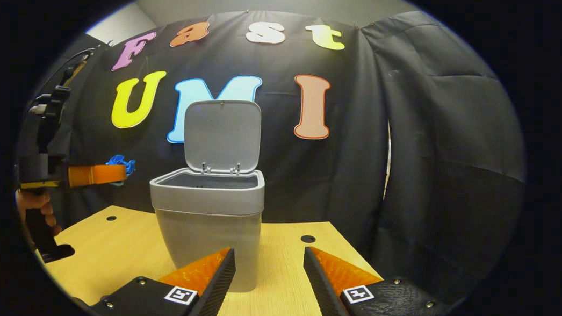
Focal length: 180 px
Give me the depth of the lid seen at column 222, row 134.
Approximately 385 millimetres.
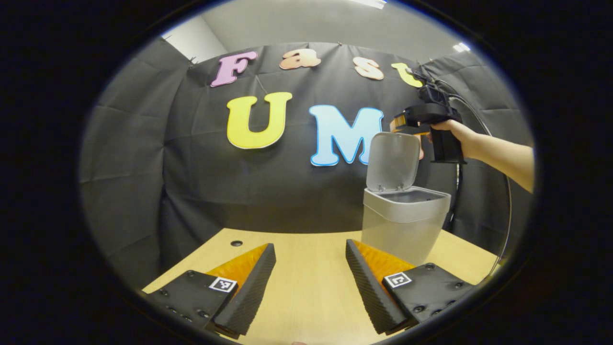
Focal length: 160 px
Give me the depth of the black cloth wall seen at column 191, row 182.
Approximately 677 millimetres.
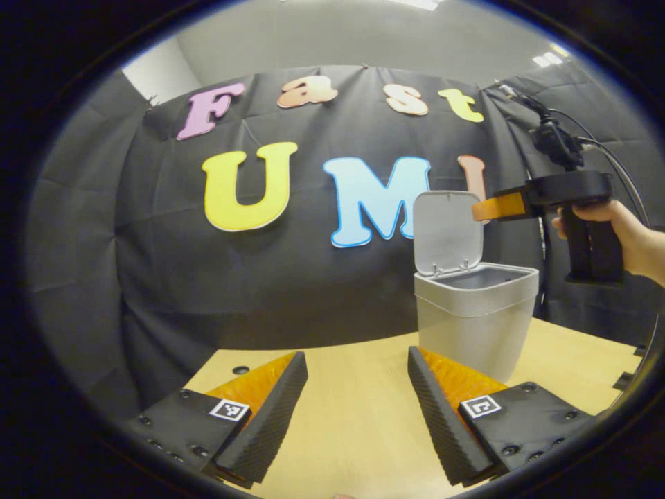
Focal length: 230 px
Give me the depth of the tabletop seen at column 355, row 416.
Approximately 326 millimetres.
